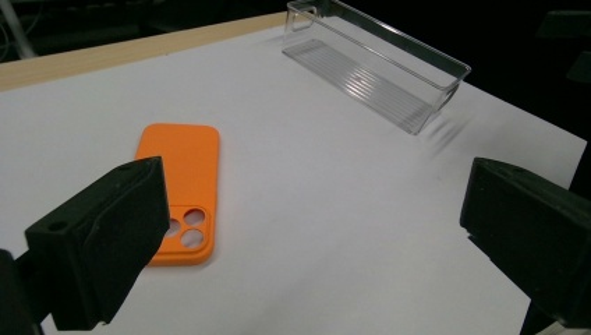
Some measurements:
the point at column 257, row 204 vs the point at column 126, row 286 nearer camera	the point at column 126, row 286
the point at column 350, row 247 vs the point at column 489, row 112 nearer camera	the point at column 350, row 247
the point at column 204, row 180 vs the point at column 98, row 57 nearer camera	the point at column 204, row 180
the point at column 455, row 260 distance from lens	27.7 centimeters
